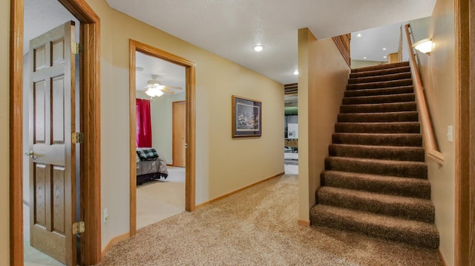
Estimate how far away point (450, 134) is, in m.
1.667
